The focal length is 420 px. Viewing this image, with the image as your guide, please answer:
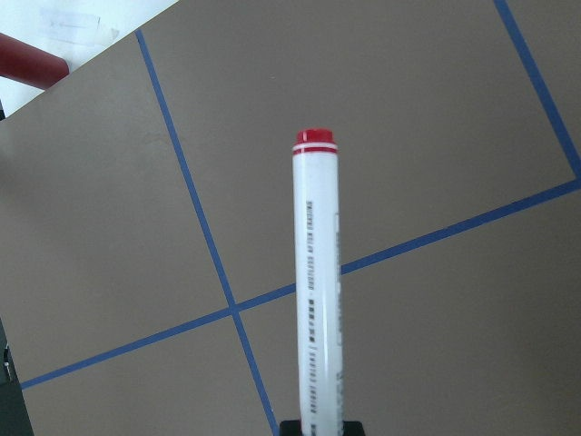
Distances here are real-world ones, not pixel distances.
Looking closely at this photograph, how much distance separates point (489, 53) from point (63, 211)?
0.59m

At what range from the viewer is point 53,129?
0.63 m

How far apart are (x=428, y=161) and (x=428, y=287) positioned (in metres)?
0.14

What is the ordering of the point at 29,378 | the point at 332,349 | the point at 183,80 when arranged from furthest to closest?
the point at 29,378
the point at 183,80
the point at 332,349

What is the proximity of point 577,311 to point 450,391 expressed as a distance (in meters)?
0.15

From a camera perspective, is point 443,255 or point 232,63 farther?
point 232,63

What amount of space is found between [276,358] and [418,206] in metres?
0.24

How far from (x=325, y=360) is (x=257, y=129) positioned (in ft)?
1.38

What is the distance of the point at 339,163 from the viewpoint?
1.587 feet

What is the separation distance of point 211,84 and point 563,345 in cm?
48.8

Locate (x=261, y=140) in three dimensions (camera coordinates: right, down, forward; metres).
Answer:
(-0.035, -0.097, 0.515)

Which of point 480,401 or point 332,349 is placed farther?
point 480,401

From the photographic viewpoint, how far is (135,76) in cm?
57.7

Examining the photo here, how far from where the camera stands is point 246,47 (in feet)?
1.71

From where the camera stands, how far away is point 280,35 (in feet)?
1.66

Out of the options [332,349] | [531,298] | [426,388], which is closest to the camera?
[332,349]

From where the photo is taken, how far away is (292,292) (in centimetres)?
50.2

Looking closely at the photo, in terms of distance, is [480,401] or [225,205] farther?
[225,205]

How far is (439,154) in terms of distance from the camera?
44.8cm

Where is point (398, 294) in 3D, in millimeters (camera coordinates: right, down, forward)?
(119, 82, 461)

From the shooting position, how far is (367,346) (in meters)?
0.47

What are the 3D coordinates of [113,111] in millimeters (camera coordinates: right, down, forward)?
(-247, -152, 589)

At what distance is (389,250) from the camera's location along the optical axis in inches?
18.30
